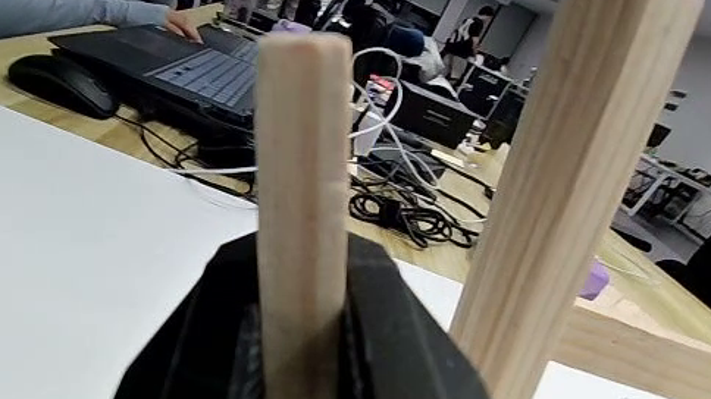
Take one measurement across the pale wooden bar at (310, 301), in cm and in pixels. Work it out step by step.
Actual span ≈ 1.2 cm
Opposite edges: (260, 301), (343, 302)
Span in pixels = √((343 − 260)² + (302 − 301)²) = 83 px
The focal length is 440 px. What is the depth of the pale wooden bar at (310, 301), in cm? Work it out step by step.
Distance = focal length × actual span / span in pixels = 440 × 1.2 / 83 = 6.4 cm
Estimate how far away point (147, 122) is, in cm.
53.0
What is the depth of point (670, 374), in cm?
17.4
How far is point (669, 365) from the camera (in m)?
0.173
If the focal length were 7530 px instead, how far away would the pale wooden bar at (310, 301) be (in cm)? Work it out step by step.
Distance = focal length × actual span / span in pixels = 7530 × 1.2 / 83 = 108.9 cm
